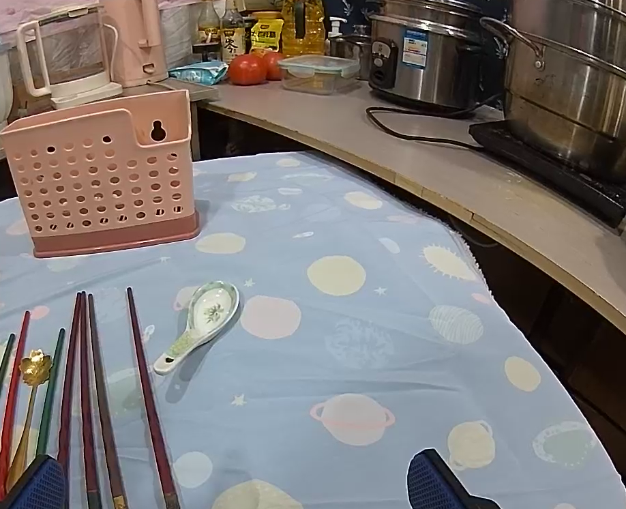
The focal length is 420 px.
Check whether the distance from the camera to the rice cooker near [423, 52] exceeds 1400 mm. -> no
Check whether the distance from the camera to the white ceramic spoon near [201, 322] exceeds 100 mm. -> yes
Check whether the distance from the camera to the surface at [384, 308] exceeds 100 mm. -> yes
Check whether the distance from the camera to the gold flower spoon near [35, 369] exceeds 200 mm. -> yes
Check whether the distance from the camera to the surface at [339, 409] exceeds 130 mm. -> yes
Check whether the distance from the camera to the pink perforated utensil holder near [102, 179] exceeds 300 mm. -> yes
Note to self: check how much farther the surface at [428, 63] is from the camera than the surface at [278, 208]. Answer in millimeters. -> about 283 mm
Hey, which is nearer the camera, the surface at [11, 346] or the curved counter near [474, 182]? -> the surface at [11, 346]
